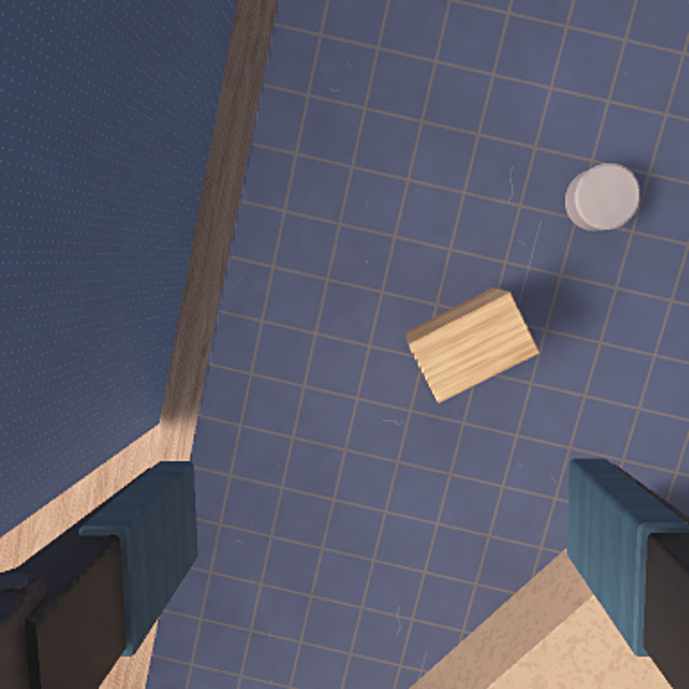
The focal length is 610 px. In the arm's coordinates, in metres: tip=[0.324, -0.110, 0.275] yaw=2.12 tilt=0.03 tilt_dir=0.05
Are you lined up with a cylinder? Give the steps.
Cylinder: pixel (603, 198)
Where the gripper would land: (384, 358)
Gap right in the image ≈ 0.114 m
Gap up in the image ≈ 0.086 m
Image right, in the arm's axes = (cos(yaw), sin(yaw)) = (cos(2.12), sin(2.12)) = (-0.522, 0.853)
Image up, in the arm's axes = (-sin(yaw), cos(yaw)) = (-0.853, -0.522)
Move = gap right × image right + gap up × image up = 0.114 × (-0.522, 0.853) + 0.086 × (-0.853, -0.522) = (-0.133, 0.052) m
Goal = tip + move = (0.324, -0.110) + (-0.133, 0.052) = (0.191, -0.058) m
Length of the move = √((-0.133)² + 0.052²) = 0.143 m
Lined up (within 0.02 m)? 0.143 ≥ 0.02, so no
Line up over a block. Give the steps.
Block: pixel (470, 343)
Where the gripper would land: (384, 358)
Gap right in the image ≈ 0.042 m
Gap up in the image ≈ 0.015 m
Image right, in the arm's axes = (cos(yaw), sin(yaw)) = (cos(2.12), sin(2.12)) = (-0.522, 0.853)
Image up, in the arm's axes = (-sin(yaw), cos(yaw)) = (-0.853, -0.522)
Move = gap right × image right + gap up × image up = 0.042 × (-0.522, 0.853) + 0.015 × (-0.853, -0.522) = (-0.035, 0.028) m
Goal = tip + move = (0.324, -0.110) + (-0.035, 0.028) = (0.289, -0.082) m
Length of the move = √((-0.035)² + 0.028²) = 0.045 m
Already lined up (within 0.02 m)? 0.045 ≥ 0.02, so no
